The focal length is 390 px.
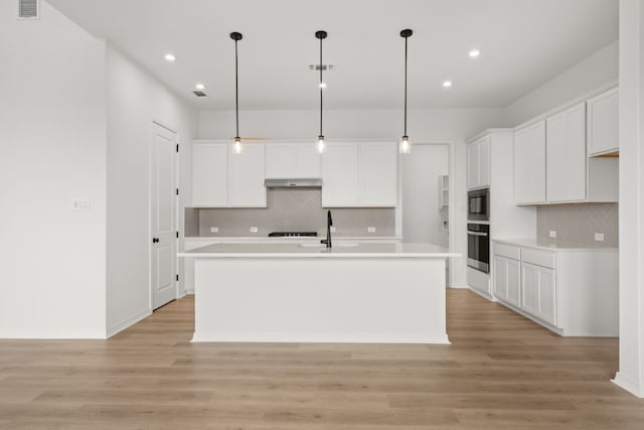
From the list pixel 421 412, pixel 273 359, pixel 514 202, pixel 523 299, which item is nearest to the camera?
pixel 421 412

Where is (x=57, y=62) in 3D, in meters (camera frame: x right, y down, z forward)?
(-2.56, -1.47, 3.74)

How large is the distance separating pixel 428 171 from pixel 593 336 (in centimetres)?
479

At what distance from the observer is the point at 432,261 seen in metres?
3.58

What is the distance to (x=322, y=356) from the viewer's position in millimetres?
3205

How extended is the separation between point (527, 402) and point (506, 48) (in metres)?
3.33

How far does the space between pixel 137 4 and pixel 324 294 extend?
2932 mm

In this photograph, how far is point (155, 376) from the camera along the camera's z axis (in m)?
2.84

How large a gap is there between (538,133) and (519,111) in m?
1.26

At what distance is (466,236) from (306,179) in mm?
2715

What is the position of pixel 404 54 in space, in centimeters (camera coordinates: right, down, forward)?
(87, -170, 410)

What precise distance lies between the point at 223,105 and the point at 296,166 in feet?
4.88

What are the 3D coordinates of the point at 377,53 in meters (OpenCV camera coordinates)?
(0.59, -1.71, 4.09)

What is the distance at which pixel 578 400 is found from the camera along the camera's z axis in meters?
2.45

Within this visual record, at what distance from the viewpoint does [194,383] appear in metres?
2.72

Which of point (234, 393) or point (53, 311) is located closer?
point (234, 393)

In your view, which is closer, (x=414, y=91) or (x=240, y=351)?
(x=240, y=351)

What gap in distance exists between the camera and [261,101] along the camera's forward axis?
5773 millimetres

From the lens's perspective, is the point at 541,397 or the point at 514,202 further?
the point at 514,202

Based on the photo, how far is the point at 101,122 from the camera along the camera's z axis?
145 inches

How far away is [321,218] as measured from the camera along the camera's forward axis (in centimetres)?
627

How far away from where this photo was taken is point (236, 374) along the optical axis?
2.87 meters

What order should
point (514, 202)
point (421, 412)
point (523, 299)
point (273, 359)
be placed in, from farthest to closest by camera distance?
1. point (514, 202)
2. point (523, 299)
3. point (273, 359)
4. point (421, 412)
